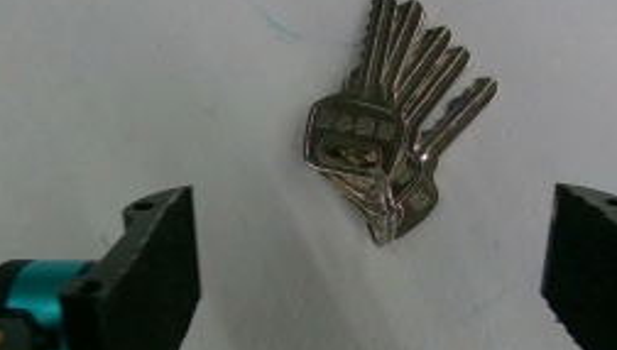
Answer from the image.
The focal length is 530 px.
Depth of the surface at <270, 204> from the viewer? I need it in inches. Round it. Answer: ~5 inches
What's the straight distance from the surface at <6, 170> over to the surface at <270, 204>? I need it in inches. Round it. Answer: ~3 inches
What's the depth to the surface at <1, 108>? I need it in inches. Round it. Answer: ~5 inches
Find the distance between the surface at <99, 77> and the camera. I need it in inches. Round it. Answer: ~6 inches
